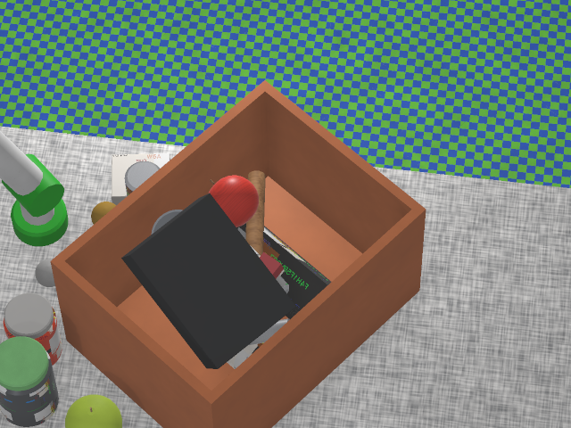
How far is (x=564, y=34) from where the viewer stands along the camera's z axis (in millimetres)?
4240

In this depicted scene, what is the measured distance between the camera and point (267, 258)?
302.9 centimetres

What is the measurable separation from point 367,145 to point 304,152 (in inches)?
39.87

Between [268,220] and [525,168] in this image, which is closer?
[268,220]

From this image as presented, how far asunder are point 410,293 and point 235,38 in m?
1.218

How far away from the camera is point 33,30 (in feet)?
13.980

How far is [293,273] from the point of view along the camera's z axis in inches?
121.21

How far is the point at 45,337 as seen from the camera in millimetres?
3032

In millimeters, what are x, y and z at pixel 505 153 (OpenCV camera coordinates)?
(402, -110, 4103)

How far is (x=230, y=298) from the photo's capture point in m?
2.869

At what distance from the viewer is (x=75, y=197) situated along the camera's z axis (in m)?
3.251

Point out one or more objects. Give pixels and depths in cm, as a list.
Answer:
- ball (45, 274): 314.3 cm
- jar (26, 382): 296.0 cm

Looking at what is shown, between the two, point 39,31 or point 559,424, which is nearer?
point 559,424

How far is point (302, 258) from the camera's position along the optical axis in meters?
3.140

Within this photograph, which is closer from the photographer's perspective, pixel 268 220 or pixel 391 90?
pixel 268 220

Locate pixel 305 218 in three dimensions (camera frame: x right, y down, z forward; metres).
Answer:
(0.029, 0.007, 3.224)

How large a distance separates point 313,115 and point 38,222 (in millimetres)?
1070

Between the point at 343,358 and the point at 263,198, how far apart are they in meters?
0.249
